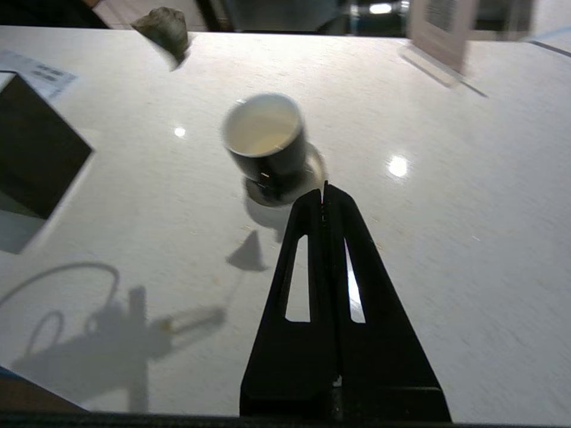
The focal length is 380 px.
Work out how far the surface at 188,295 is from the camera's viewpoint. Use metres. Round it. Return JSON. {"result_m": 0.44}
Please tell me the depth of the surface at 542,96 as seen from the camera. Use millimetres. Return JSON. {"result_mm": 444}
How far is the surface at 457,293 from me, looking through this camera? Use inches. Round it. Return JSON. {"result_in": 14}
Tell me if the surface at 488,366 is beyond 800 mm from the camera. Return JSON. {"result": false}
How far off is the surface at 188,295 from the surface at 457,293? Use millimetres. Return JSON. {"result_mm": 286}
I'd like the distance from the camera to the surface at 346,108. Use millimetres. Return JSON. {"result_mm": 513}
